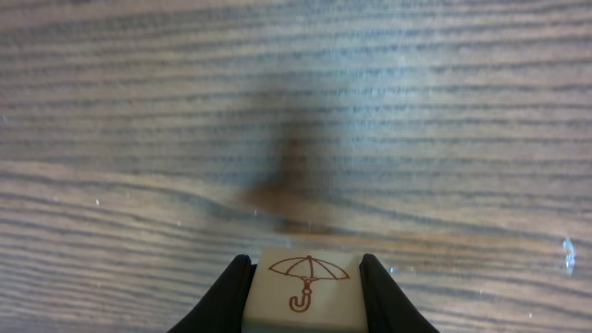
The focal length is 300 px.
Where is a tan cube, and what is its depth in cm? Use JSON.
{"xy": [305, 299], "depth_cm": 7.6}
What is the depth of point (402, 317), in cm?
5.9
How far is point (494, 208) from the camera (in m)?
0.13
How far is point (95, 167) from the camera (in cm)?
13.2
